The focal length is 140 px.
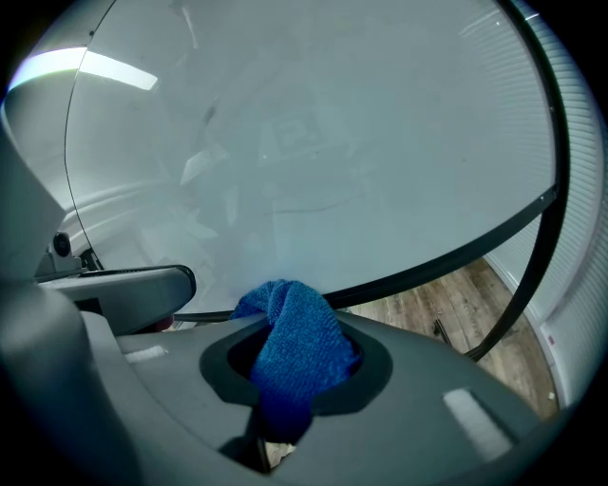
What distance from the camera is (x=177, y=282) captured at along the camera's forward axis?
66mm

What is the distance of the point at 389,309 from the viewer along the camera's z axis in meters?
0.76

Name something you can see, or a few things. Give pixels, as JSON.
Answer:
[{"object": "cloth", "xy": [294, 346]}]
